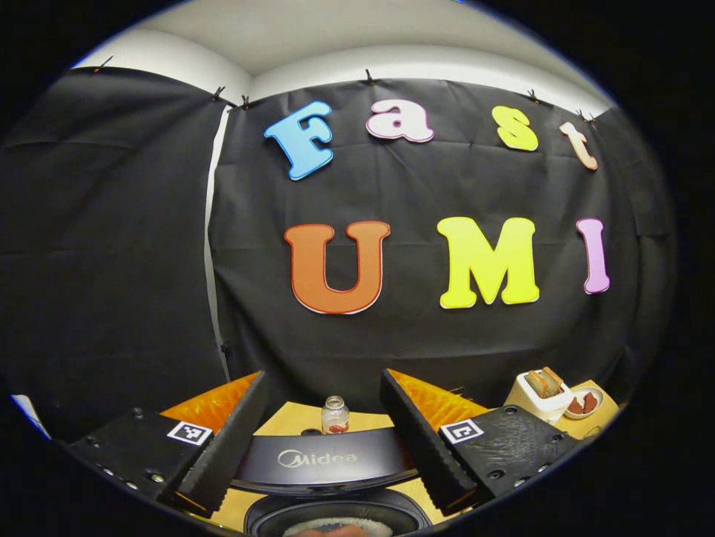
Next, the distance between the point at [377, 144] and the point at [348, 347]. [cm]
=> The distance is about 70.2 centimetres.
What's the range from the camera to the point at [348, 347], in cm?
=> Roughly 64.7 centimetres from the viewpoint.
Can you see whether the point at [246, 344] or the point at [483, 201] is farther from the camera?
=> The point at [246, 344].
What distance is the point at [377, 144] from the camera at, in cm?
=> The camera is 65.2 centimetres from the point at [377, 144].
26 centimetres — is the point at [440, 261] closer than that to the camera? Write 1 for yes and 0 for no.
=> 0
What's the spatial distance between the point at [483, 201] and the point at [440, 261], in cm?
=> About 24.9 centimetres, straight-line.
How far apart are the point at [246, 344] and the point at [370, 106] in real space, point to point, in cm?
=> My estimate is 103.4 centimetres.
